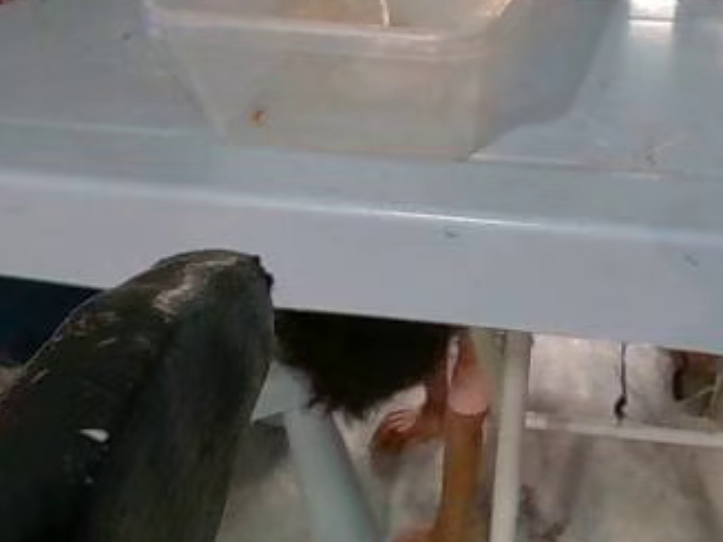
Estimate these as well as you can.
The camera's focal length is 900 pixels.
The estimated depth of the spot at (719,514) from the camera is 40.0 in.
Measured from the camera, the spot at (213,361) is 3.4 in away.
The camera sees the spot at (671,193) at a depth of 10.4 in.
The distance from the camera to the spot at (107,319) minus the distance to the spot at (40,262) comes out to -9.6 in.
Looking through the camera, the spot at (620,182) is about 10.7 in away.
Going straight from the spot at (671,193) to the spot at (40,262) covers 8.2 in.
